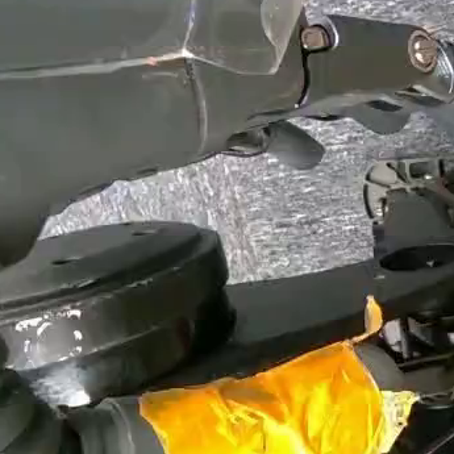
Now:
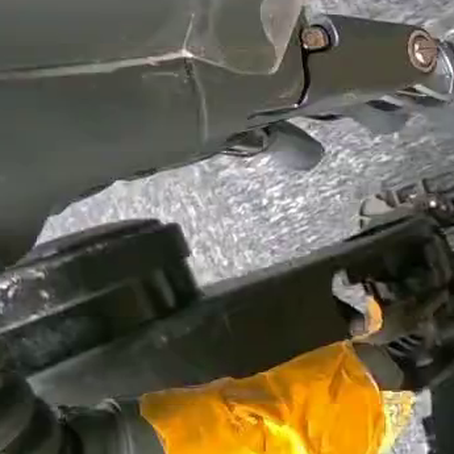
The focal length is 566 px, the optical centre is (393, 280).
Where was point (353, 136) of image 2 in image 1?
hidden
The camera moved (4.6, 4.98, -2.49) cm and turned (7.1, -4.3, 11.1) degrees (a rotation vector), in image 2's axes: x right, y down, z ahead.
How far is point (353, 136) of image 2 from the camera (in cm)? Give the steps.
In image 1: hidden, so can't triangulate
Depth ≈ 72.5 cm
